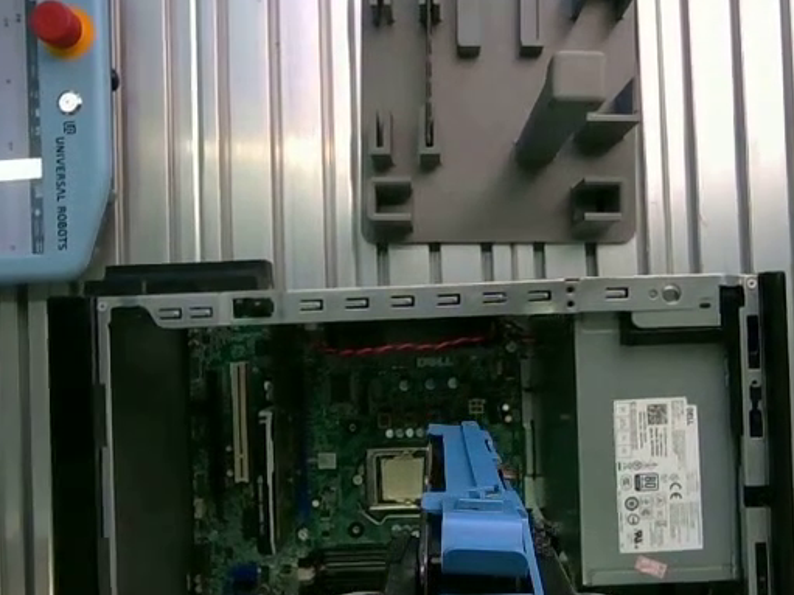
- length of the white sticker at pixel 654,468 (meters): 0.078
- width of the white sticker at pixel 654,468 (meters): 0.042
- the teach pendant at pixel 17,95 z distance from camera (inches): 17.0
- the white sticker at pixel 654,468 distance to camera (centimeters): 31.0
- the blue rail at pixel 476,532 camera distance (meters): 0.135
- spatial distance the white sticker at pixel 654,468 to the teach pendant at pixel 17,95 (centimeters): 48.5
